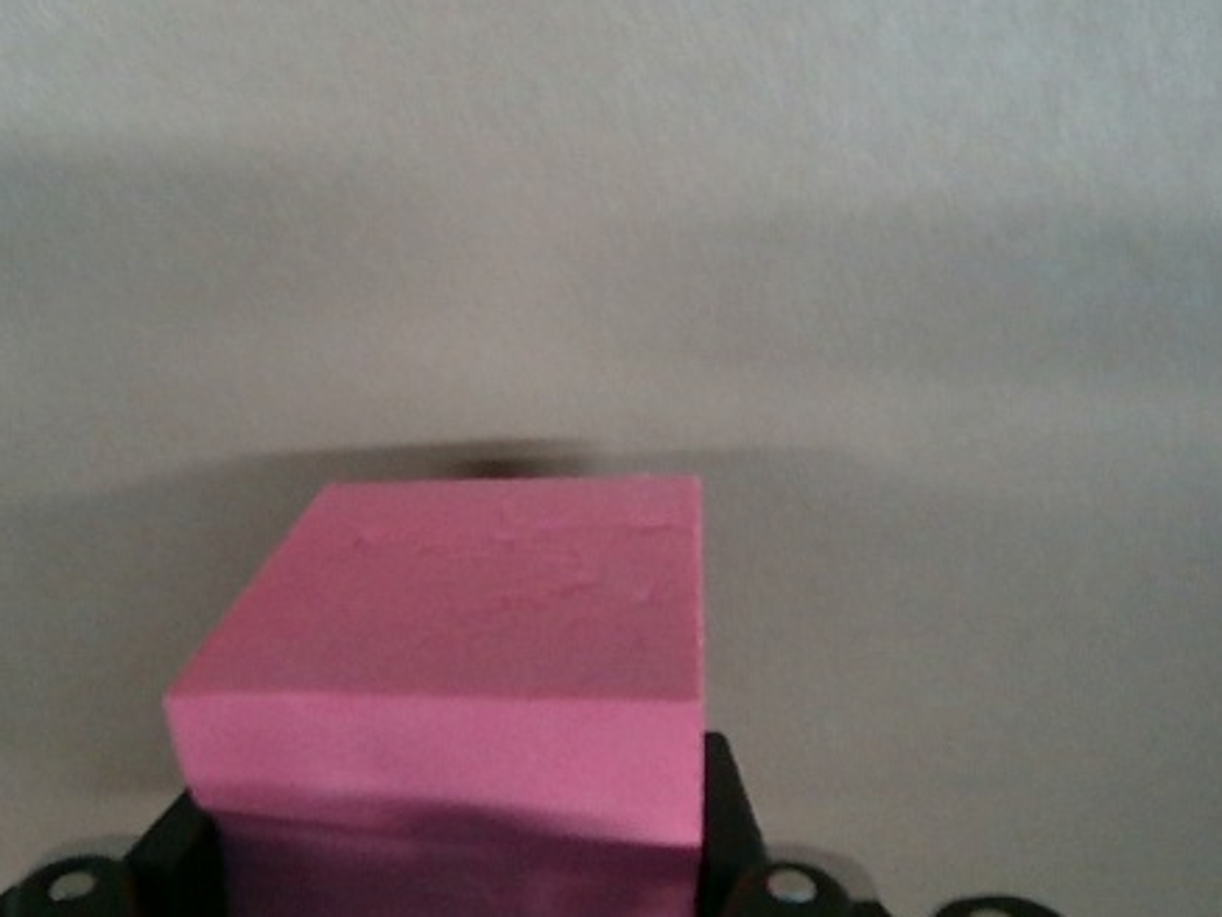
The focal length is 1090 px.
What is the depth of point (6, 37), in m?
0.179
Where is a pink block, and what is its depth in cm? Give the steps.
Pixel: (440, 717)
Opposite edges: (183, 771), (700, 771)
Apparent span = 700 − 183 = 517 px
Real span ≈ 5.8 cm
Distance from the camera = focal length × real span / apparent span = 1090 × 5.8 / 517 = 12.2 cm
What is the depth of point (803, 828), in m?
0.225
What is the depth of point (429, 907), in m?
0.122
